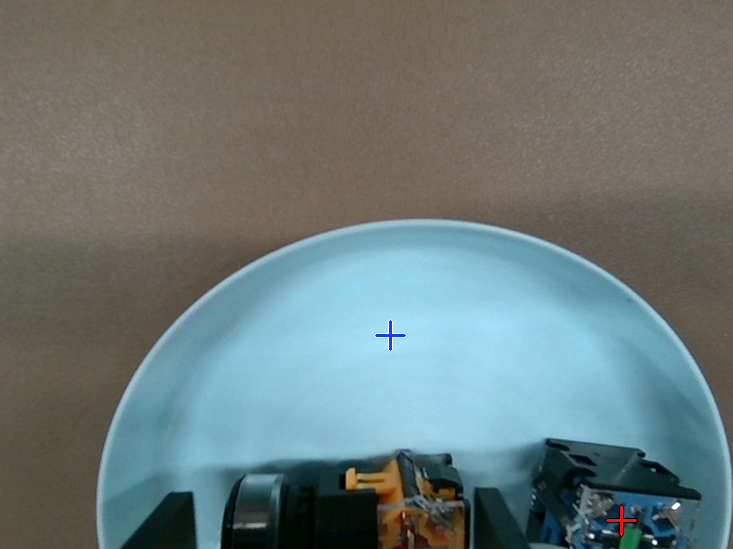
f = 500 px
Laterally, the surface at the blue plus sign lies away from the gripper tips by 1.7 centimeters to the right.
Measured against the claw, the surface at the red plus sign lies right.
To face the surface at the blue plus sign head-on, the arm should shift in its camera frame up.
